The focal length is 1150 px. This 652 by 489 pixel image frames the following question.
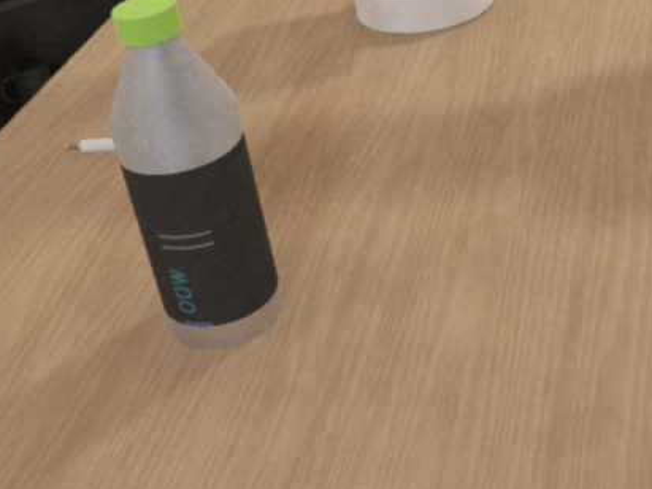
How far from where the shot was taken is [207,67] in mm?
541

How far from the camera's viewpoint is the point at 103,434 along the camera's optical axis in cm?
55.2

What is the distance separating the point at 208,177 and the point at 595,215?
0.225m

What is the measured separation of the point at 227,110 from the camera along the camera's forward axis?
53.9 cm

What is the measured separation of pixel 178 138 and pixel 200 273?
0.075 meters

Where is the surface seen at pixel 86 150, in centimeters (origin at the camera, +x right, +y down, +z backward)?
(-16.8, -6.6, -80.3)

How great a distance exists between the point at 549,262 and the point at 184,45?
8.74 inches

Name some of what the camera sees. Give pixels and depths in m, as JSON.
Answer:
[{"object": "bottle", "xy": [191, 183], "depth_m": 0.539}]

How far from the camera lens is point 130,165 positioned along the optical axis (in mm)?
542

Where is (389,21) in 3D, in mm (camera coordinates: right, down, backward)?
(49, -171, -878)

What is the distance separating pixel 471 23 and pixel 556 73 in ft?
0.389

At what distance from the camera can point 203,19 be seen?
0.985m

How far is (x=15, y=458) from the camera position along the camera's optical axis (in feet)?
1.801

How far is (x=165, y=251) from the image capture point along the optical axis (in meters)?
0.564

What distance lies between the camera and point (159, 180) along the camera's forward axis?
0.538 m
